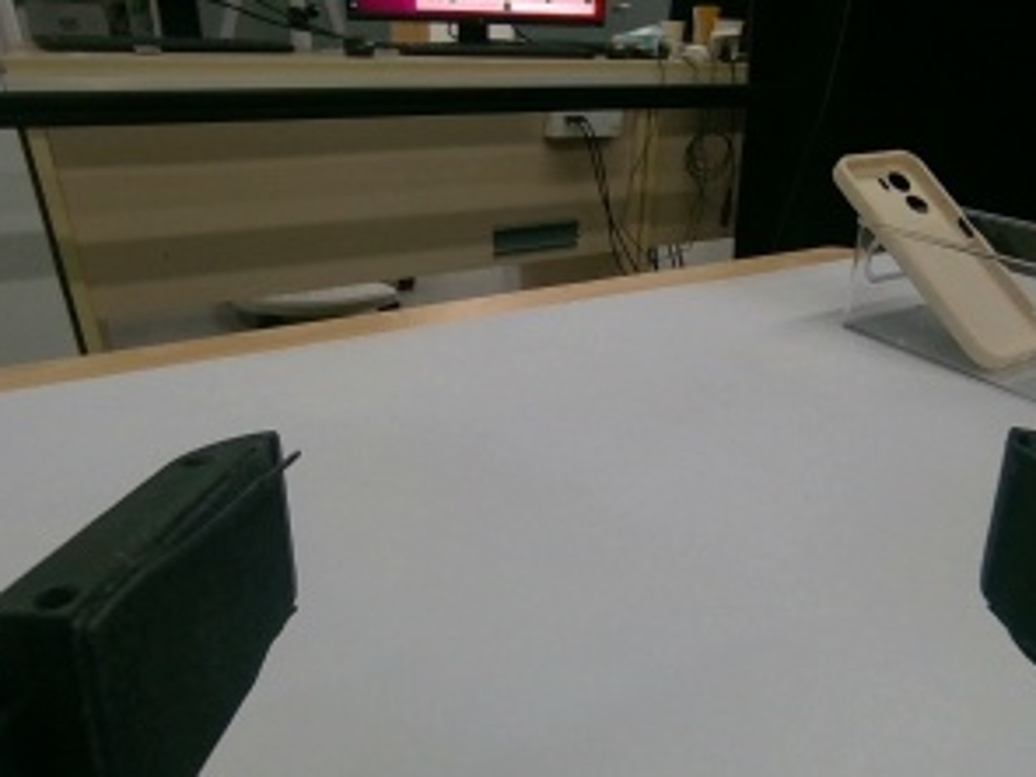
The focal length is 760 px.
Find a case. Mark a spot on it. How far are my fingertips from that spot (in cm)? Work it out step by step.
Where the fingertips would meet: pixel (619, 466), depth ≈ 11.4 cm
Case: pixel (946, 260), depth ≈ 47.7 cm
Forward = object depth − fingertip depth = 47.7 − 11.4 = 36.3 cm
Right of the fingertips ≈ 23.7 cm
Down from the fingertips ≈ -10.5 cm
Straight-line distance = √(forward² + right² + down²) = √(36.3² + 23.7² + (-10.5)²) = 44.6 cm
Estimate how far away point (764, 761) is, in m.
0.20
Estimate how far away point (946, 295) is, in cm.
45.5
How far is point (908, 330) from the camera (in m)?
0.49
